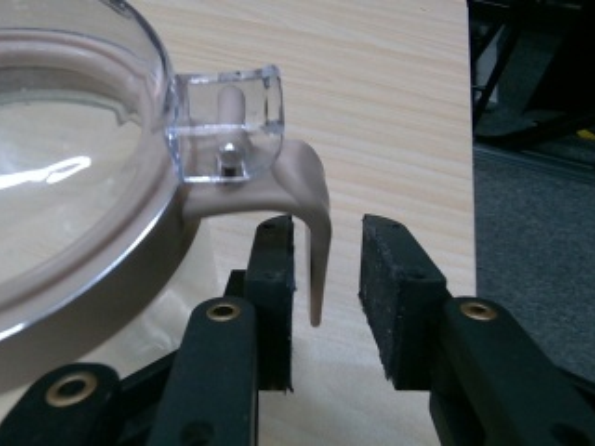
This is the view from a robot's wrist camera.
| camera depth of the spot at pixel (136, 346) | 13.7 cm |
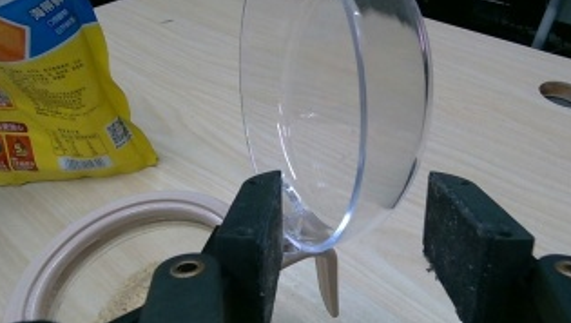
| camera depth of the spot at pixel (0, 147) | 28.5 cm |
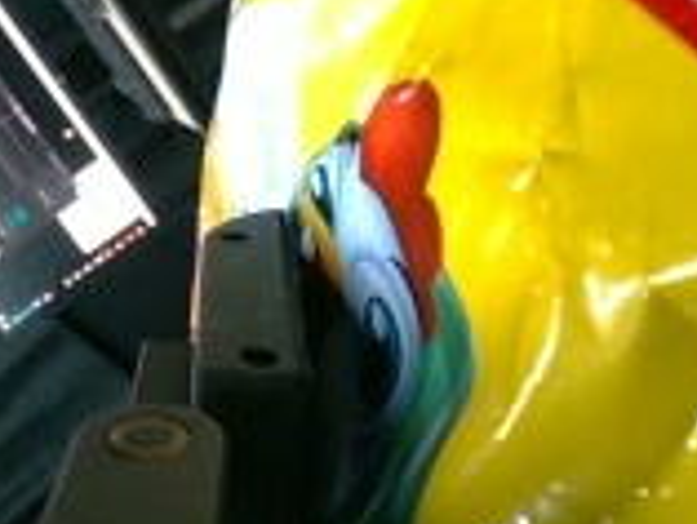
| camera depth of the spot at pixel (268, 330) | 9.7 cm |
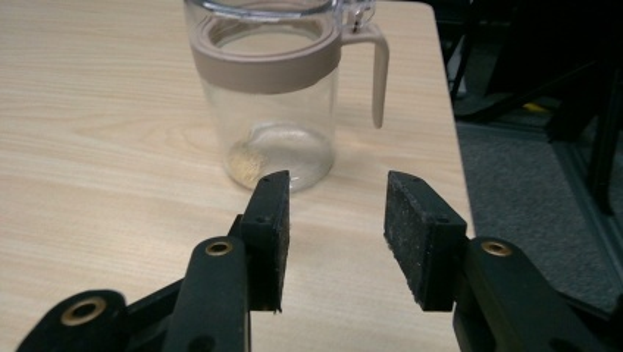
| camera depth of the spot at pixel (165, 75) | 32.3 cm |
